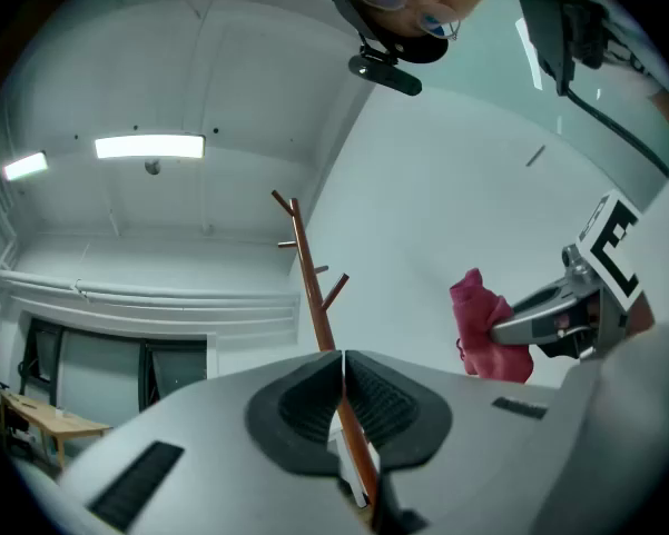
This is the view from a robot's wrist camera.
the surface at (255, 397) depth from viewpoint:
2 inches
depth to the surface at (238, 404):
2 inches
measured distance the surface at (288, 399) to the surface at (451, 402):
3 inches
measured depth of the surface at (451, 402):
2 inches
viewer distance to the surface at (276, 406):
2 inches
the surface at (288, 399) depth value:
2 inches
